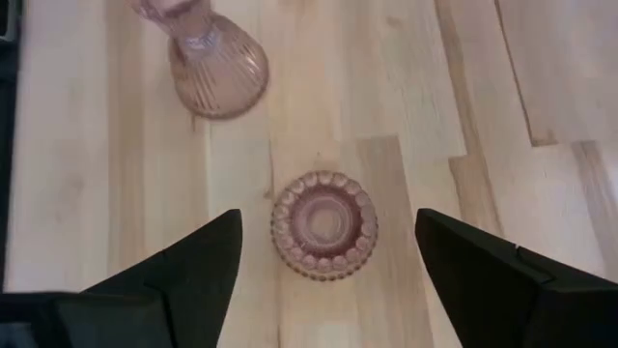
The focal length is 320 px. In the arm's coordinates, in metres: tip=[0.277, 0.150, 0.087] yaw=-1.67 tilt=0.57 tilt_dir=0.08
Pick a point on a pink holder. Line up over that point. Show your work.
Pink holder: pixel (323, 224)
Spot straight below the gripper: (340, 229)
Offset right in the picture ≈ -0.010 m
Offset up in the picture ≈ 0.003 m
Picture right, in the arm's axes = (cos(yaw), sin(yaw)) = (cos(-1.67), sin(-1.67)) = (-0.099, -0.995)
Picture up, in the arm's axes = (-sin(yaw), cos(yaw)) = (0.995, -0.099)
Move = offset right × picture right + offset up × picture up = -0.010 × (-0.099, -0.995) + 0.003 × (0.995, -0.099) = (0.004, 0.010) m
New position = tip + move = (0.277, 0.150) + (0.004, 0.010) = (0.281, 0.160) m
Distance to move = √(0.004² + 0.010²) = 0.011 m
Already lined up (within 0.02 m)? 0.011 < 0.02, so yes
